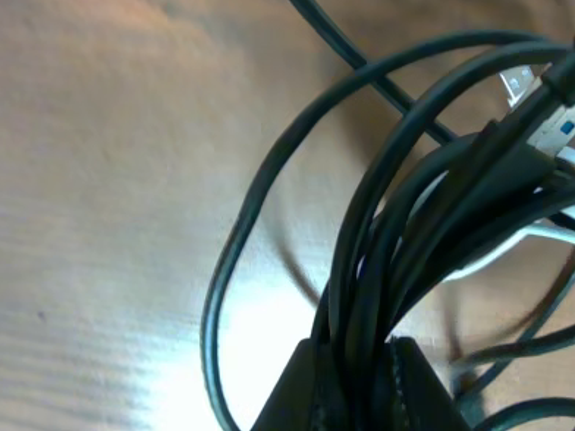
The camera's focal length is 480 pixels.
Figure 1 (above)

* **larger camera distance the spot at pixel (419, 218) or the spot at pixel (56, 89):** The spot at pixel (56, 89).
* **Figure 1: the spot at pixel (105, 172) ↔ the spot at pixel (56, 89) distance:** 3.7 cm.
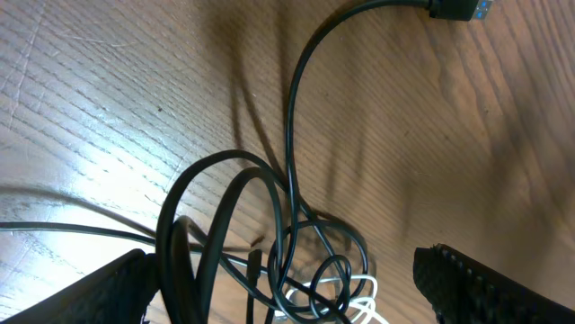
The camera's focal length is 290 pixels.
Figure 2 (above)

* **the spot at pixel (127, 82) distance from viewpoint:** 15.2 cm.
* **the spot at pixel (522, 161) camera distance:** 26.4 cm.
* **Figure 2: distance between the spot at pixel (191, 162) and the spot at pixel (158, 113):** 3.5 cm.
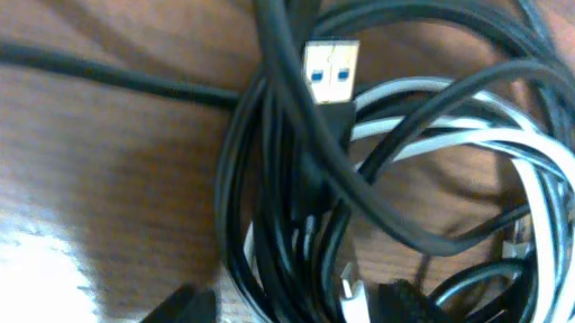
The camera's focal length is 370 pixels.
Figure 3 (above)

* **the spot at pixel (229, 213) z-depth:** 9.4 cm.
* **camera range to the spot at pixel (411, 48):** 11.0 cm.
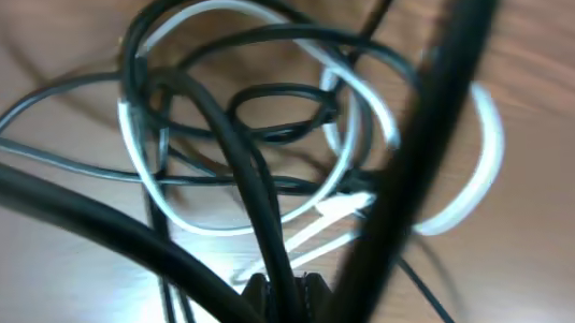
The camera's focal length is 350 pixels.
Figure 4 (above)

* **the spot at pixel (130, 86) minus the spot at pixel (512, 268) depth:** -9.2 cm.
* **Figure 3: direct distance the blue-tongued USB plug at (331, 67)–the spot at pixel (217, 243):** 5.5 cm.
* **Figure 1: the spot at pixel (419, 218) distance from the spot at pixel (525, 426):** 17.0 cm.
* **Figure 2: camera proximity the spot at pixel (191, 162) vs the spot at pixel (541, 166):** The spot at pixel (191, 162).
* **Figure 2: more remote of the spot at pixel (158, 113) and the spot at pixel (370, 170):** The spot at pixel (370, 170).
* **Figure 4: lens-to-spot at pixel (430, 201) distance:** 23.3 cm.
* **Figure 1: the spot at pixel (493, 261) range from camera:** 19.5 cm.
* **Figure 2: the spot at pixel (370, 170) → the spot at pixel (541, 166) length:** 18.6 cm.
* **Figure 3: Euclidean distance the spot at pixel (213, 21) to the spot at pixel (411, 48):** 5.8 cm.
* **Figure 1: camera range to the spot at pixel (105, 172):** 20.3 cm.
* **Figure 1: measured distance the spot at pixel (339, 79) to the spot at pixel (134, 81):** 8.1 cm.
